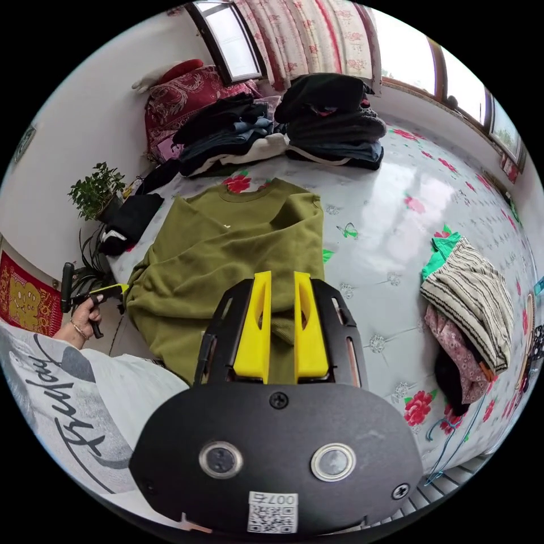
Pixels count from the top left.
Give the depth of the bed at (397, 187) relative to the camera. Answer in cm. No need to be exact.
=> 39 centimetres
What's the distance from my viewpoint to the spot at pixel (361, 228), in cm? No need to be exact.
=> 35 centimetres
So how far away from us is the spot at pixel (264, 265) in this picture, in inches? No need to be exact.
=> 12 inches
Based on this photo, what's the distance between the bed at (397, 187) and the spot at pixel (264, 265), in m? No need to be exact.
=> 0.54 metres
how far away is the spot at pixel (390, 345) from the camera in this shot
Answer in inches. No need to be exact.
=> 9 inches
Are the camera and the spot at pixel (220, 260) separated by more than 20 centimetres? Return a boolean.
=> true
